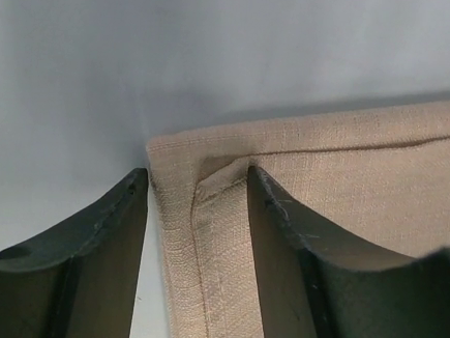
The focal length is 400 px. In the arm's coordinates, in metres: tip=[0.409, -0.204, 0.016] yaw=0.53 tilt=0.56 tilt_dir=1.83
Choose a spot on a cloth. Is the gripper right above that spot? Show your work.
Cloth: at (420, 177)
Where the gripper would land: (192, 170)
Error right in the image ≈ 0.097 m
Error up in the image ≈ -0.012 m
Image right, in the arm's axes = (cos(yaw), sin(yaw)) = (cos(0.53), sin(0.53)) = (0.863, 0.506)
Image up, in the arm's axes = (-sin(yaw), cos(yaw)) = (-0.506, 0.863)
Move = error right × image right + error up × image up = 0.097 × (0.863, 0.506) + (-0.012) × (-0.506, 0.863) = (0.090, 0.039) m
Goal = tip + move = (0.409, -0.204) + (0.090, 0.039) = (0.499, -0.165) m
Distance to move = √(0.090² + 0.039²) = 0.098 m
Lined up (within 0.02 m)? 0.098 ≥ 0.02, so no
